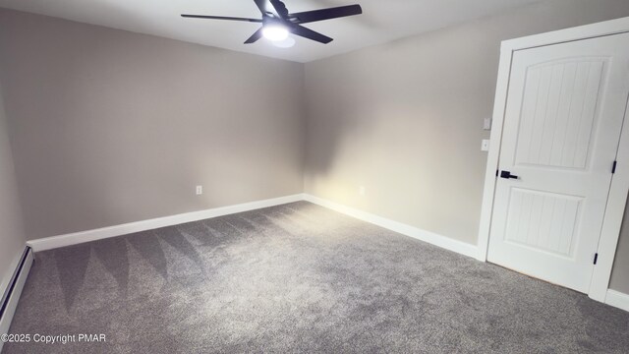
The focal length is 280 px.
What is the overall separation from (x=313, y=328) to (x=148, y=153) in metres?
2.91

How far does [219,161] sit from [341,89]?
6.79 ft

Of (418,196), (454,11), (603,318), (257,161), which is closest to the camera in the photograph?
(603,318)

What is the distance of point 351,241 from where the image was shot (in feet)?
11.0

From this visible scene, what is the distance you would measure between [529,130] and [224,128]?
3570 millimetres

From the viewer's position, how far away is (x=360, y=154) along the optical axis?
158 inches

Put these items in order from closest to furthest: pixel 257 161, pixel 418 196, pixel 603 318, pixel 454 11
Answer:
pixel 603 318 → pixel 454 11 → pixel 418 196 → pixel 257 161

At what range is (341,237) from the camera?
347 centimetres

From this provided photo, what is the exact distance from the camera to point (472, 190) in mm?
2900

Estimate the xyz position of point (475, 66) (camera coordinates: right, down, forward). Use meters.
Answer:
(1.57, -1.08, 2.75)

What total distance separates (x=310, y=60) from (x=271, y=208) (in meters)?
2.48

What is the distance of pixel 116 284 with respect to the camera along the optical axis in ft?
7.78

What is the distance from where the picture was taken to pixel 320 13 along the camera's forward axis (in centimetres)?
204

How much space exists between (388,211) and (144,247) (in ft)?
9.63

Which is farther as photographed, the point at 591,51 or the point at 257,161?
the point at 257,161

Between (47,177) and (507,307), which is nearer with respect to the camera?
(507,307)

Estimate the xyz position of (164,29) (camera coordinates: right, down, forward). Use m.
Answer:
(-1.67, -1.64, 3.14)

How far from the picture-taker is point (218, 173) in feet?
13.4

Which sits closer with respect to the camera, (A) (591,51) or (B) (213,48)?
(A) (591,51)

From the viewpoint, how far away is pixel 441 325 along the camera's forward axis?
1.92 metres

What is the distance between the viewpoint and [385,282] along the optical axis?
246 cm

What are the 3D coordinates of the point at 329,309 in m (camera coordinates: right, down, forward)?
(0.11, 0.98, 2.09)

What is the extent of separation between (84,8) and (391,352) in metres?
3.76
